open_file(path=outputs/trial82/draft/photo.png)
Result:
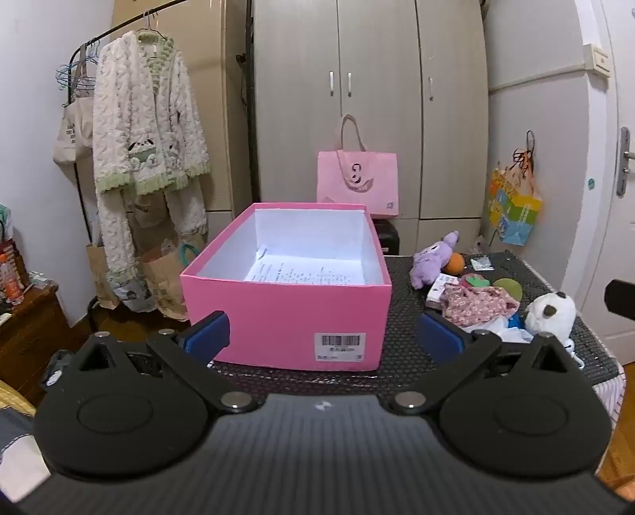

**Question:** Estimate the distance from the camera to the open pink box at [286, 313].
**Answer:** Looks like 0.273 m.

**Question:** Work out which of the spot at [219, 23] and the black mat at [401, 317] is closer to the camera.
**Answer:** Going with the black mat at [401, 317].

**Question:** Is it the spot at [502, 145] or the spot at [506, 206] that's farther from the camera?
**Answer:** The spot at [502, 145] is farther.

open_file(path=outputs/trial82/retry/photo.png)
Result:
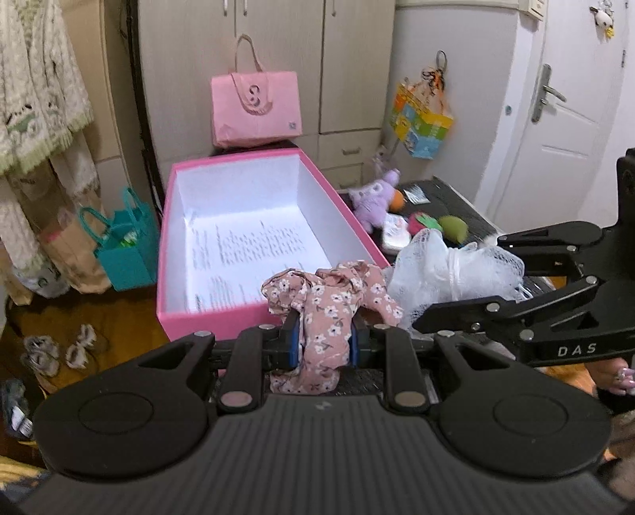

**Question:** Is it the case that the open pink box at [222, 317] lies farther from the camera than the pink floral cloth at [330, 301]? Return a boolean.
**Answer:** True

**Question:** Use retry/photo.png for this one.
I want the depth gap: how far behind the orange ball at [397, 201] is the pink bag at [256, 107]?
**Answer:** Looks like 0.438 m.

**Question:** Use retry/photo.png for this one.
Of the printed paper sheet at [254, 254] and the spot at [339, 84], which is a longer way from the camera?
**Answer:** The spot at [339, 84], I'd say.

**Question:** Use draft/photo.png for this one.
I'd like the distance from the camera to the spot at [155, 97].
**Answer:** It's 0.902 m away.

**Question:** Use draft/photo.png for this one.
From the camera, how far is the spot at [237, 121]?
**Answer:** It's about 1.333 m away.

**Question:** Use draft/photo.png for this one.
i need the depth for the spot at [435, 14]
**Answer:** I'd estimate 0.947 m.

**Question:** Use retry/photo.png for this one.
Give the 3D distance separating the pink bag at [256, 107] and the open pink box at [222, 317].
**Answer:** Just about 0.921 m.

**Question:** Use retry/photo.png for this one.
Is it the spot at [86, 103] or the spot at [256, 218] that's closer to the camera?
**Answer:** The spot at [256, 218] is closer.

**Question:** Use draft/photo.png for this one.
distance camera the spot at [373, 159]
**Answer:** Approximately 1.122 m.

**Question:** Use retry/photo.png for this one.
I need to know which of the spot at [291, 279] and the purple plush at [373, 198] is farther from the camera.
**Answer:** My answer is the purple plush at [373, 198].

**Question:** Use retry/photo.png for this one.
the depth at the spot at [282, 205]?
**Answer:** Its depth is about 0.509 m.

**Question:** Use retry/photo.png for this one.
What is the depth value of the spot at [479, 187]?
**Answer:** Maybe 0.908 m.

